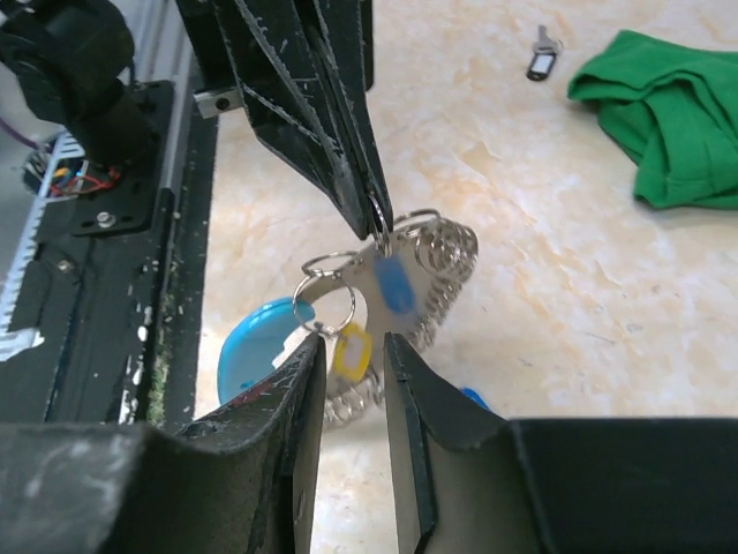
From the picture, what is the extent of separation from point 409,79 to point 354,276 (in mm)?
358

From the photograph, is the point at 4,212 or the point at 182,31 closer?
the point at 4,212

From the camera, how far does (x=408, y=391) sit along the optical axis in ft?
0.311

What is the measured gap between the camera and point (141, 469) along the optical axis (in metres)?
0.032

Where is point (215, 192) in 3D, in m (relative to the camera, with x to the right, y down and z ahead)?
(-0.140, -0.080, 0.410)

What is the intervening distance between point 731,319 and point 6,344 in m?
0.529

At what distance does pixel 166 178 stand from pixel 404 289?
327 millimetres

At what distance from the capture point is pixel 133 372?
1.071ft

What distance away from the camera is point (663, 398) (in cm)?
28.6

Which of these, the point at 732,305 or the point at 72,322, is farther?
the point at 72,322

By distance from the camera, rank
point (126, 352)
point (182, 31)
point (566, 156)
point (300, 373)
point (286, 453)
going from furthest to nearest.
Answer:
point (182, 31), point (566, 156), point (126, 352), point (300, 373), point (286, 453)

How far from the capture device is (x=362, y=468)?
0.926 feet

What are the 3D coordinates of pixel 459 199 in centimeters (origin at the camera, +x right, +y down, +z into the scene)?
(7.6, -6.9, 38.1)

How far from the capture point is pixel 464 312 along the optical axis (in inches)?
12.95

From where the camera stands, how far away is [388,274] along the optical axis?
180 millimetres

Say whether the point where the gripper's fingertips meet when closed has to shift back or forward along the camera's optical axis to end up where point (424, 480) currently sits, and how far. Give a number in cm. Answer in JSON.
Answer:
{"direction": "back", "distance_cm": 8.0}

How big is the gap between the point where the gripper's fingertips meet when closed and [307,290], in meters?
0.033

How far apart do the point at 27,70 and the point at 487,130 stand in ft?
1.195

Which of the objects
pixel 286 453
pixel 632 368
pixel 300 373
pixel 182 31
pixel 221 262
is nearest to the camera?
pixel 286 453

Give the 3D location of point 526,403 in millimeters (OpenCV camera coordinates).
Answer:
(102, 80, 293)

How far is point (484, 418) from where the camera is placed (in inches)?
3.11

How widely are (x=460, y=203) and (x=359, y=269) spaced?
228mm

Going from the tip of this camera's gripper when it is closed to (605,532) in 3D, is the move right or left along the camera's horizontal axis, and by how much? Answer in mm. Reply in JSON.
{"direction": "right", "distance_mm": 19}

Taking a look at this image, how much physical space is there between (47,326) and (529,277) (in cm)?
37.2

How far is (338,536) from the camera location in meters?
0.264

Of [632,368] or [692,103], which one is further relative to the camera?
[692,103]

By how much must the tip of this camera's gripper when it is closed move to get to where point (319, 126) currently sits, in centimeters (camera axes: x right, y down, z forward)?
(-1.3, -7.2, 0.2)
